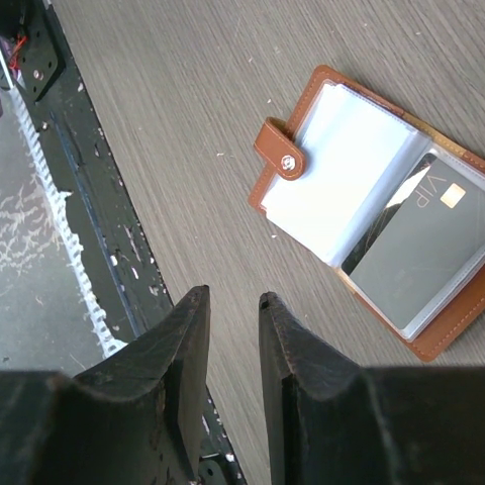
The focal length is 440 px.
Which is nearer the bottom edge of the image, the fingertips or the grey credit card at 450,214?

The fingertips

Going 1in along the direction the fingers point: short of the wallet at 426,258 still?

Yep

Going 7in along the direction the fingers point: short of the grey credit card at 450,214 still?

Nope

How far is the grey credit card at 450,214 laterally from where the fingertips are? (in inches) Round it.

4in right

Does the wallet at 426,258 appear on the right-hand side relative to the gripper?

Yep

